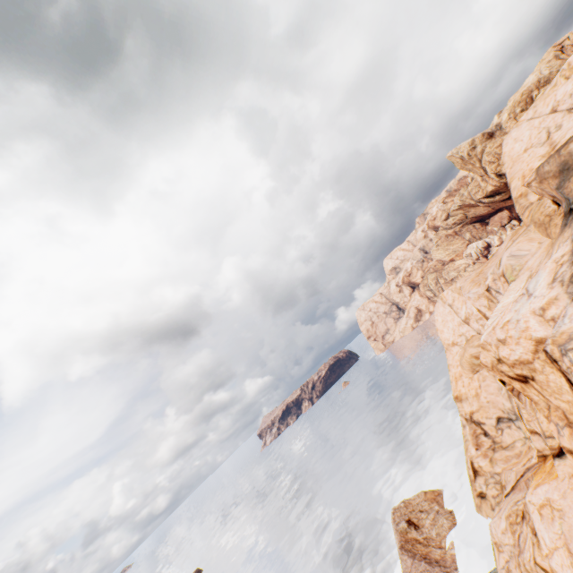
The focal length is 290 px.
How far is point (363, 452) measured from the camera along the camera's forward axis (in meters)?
70.2

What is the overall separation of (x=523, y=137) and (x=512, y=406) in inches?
1107

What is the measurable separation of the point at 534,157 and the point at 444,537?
41995 millimetres

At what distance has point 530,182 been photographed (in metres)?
21.7

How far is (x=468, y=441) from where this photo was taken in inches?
1382

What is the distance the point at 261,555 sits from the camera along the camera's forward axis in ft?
217

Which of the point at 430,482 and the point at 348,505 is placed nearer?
the point at 430,482

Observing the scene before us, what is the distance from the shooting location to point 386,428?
71.6m

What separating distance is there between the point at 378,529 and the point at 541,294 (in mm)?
47613

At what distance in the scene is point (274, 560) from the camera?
59.8m

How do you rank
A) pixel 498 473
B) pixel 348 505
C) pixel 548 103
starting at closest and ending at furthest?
pixel 548 103 < pixel 498 473 < pixel 348 505

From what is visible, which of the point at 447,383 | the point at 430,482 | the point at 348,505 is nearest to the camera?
the point at 430,482

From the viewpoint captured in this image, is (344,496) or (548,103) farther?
(344,496)

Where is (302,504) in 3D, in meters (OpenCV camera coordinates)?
(3.97, 55.22, 72.56)

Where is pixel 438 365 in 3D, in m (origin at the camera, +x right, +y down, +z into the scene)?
(42.28, 22.07, 79.81)

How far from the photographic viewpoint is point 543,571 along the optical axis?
16672 millimetres

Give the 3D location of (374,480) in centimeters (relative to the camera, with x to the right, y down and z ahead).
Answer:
(1705, 3746, 5538)

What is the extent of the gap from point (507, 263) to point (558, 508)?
16485 millimetres

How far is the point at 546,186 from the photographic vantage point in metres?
20.5

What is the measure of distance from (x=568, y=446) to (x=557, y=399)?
2173 millimetres

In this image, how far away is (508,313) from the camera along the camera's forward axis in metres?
13.7

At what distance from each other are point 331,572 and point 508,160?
5976cm

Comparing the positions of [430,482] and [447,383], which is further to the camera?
[447,383]
